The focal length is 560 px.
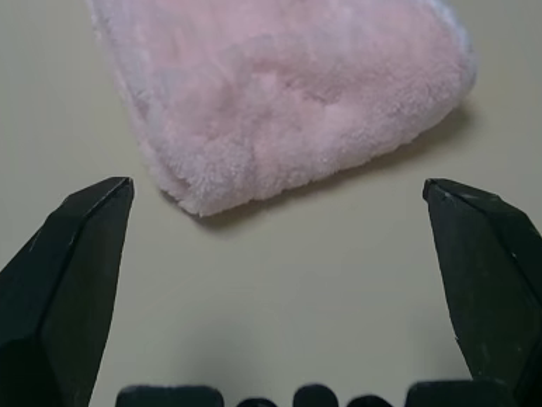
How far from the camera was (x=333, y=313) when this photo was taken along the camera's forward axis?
180 millimetres

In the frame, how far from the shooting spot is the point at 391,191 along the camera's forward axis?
210 mm

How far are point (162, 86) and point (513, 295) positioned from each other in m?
0.154

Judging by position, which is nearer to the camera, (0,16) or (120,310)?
(120,310)

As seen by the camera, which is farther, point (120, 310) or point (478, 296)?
point (120, 310)

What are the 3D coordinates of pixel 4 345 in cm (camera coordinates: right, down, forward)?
(-3.5, 1.9, 7.3)

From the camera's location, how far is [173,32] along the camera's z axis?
0.758ft

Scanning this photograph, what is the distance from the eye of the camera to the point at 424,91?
0.710 feet

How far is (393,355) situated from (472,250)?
0.079 metres

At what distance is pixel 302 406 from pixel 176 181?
5.67 inches

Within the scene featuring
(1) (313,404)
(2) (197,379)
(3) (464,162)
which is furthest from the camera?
(3) (464,162)

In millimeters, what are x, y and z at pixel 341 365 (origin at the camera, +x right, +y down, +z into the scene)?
(21, 48, 171)

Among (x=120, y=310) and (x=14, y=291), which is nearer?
(x=14, y=291)

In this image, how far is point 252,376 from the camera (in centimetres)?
16.8

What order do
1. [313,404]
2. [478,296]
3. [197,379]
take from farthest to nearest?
[197,379] > [478,296] > [313,404]

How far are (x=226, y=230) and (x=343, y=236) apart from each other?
4.0cm

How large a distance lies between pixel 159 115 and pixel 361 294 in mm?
95

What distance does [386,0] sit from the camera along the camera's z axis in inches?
9.22

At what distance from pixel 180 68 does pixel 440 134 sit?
10.9 centimetres

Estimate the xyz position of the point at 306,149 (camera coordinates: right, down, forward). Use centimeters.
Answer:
(1.3, -2.0, 20.6)

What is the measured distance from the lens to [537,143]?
0.235 meters

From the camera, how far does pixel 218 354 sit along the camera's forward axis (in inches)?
6.72

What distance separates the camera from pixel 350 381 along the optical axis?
0.168 m
